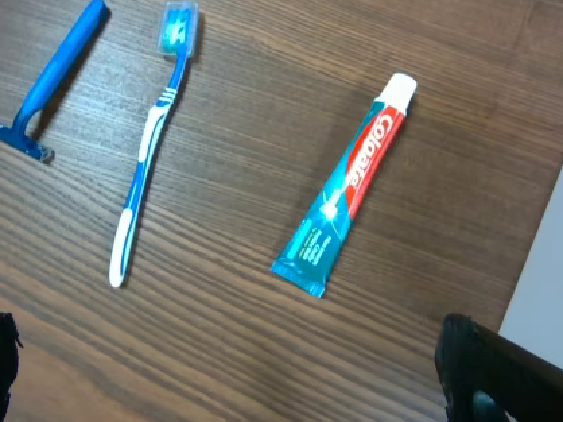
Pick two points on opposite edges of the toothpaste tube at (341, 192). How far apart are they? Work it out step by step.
Physical size ≈ 14.4 cm
Edge pixels: (295, 284), (401, 73)
Size in the image = √((401 − 295)² + (284 − 73)²) = 236 px
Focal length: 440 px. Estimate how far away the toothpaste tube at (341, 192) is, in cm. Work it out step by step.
Depth = focal length × physical size ÷ size in the image = 440 × 14.4 ÷ 236 = 26.8 cm
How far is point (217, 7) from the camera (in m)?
0.295
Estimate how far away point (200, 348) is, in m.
0.272
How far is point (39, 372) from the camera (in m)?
0.275
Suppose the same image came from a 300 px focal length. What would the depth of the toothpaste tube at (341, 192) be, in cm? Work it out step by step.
Depth = focal length × physical size ÷ size in the image = 300 × 14.4 ÷ 236 = 18.3 cm
